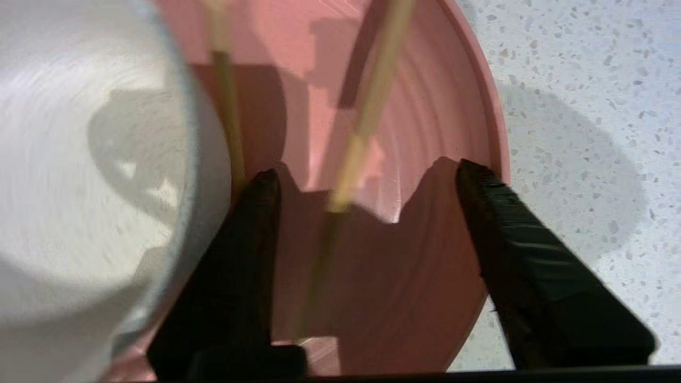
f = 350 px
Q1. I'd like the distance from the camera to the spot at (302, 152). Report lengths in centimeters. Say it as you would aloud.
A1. Fourteen centimetres

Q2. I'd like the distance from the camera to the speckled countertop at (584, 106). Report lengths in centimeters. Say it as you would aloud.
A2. Fourteen centimetres

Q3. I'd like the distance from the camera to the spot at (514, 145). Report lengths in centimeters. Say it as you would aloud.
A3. Fourteen centimetres

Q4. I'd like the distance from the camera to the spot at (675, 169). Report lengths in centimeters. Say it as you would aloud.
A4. Fourteen centimetres

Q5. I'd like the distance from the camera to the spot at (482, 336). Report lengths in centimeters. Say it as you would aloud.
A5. Fourteen centimetres

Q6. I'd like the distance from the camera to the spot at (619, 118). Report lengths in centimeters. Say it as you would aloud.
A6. Fourteen centimetres

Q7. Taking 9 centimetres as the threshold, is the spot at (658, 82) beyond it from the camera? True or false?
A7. True

